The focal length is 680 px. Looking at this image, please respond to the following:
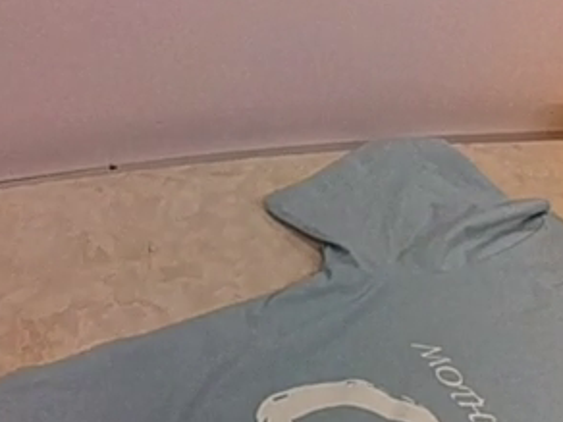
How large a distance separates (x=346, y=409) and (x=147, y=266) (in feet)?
0.555

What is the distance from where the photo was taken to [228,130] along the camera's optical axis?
0.584 metres

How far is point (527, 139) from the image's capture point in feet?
2.144

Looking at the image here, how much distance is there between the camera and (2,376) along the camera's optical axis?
0.383 m

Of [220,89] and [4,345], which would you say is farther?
[220,89]

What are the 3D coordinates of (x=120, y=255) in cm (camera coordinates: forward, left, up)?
(46.8, 11.3, -2.9)

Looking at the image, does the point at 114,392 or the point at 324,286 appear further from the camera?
the point at 324,286

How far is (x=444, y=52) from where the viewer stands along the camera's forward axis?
22.89 inches

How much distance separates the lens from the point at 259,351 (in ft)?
1.347

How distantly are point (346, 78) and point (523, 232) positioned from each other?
198mm

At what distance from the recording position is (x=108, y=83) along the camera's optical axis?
527 mm

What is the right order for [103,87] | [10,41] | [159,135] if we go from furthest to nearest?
[159,135] > [103,87] > [10,41]

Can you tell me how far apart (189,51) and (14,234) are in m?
0.192

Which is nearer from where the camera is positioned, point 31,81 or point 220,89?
point 31,81

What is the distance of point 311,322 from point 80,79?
26.5 cm

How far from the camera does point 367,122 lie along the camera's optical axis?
2.015 feet

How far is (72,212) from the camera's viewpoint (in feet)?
1.634

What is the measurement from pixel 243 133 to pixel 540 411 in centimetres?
33.8

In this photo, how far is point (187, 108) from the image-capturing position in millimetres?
561

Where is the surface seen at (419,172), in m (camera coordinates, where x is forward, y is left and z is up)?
(0.556, -0.113, 0.033)

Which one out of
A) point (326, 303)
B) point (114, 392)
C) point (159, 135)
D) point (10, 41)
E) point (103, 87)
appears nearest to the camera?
point (114, 392)

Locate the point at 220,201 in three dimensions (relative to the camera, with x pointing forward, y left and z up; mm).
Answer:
(517, 46, 8)

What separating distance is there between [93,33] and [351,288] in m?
0.270
